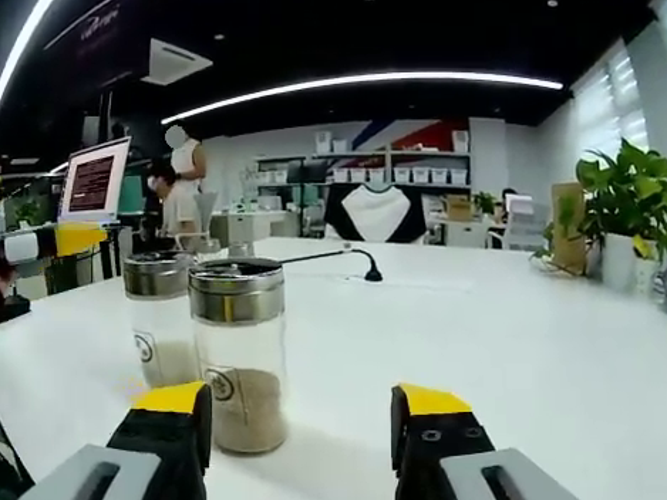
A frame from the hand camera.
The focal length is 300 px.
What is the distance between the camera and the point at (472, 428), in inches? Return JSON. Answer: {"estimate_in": 2.8}
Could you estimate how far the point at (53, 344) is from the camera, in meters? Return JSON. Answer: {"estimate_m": 0.232}
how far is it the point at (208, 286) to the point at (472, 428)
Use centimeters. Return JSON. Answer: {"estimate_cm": 12.5}
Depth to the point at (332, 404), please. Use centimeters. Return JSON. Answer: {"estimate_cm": 21.9}
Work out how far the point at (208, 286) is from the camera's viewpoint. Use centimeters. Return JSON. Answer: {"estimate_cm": 13.4}
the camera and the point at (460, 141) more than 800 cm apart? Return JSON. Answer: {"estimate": false}
